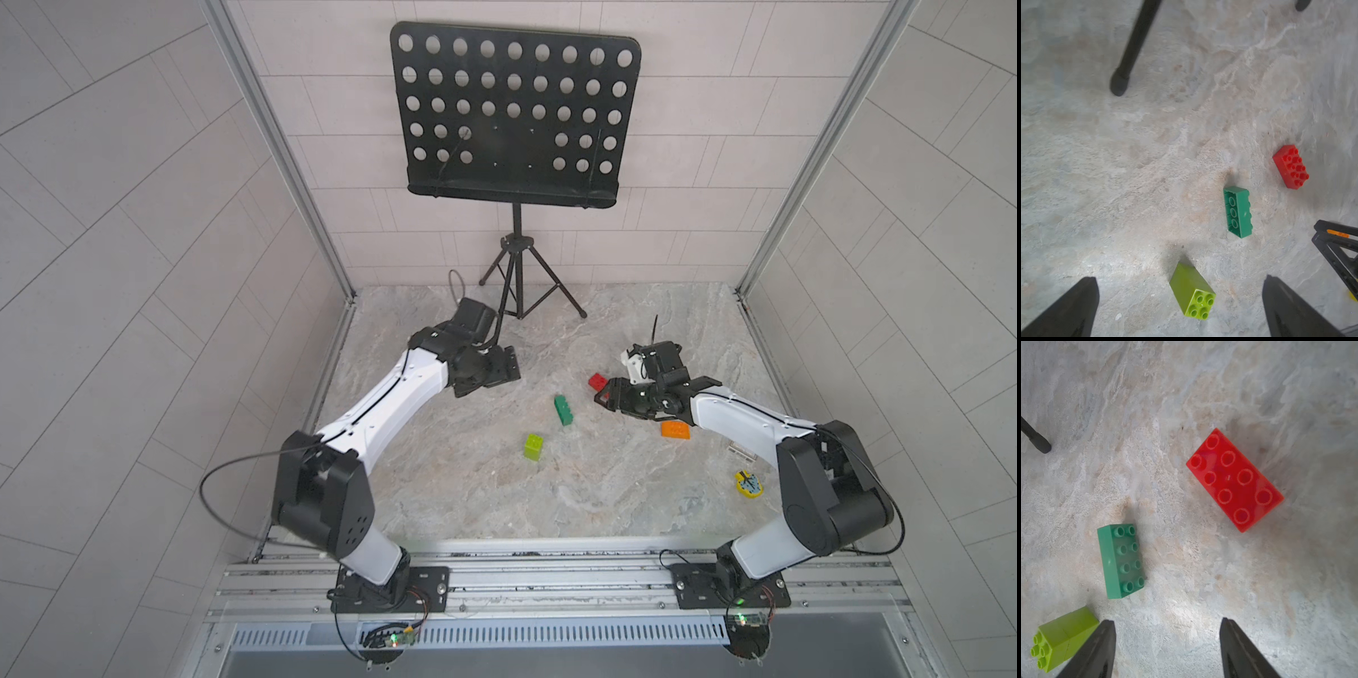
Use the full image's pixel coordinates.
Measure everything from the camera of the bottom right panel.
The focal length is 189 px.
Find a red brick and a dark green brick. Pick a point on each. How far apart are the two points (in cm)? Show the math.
Red brick: pixel (1234, 479), depth ~ 12.6 cm
Dark green brick: pixel (1122, 560), depth ~ 17.8 cm
Difference across the image ~ 10.7 cm
Depth difference = 17.8 - 12.6 = 5.2 cm
Distance = sqrt(difference across the image**2 + depth difference**2) = sqrt(10.7**2 + 5.2**2) = 11.9 cm
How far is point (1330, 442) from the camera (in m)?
0.113
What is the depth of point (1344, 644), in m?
0.112
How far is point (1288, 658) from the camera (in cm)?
12.8
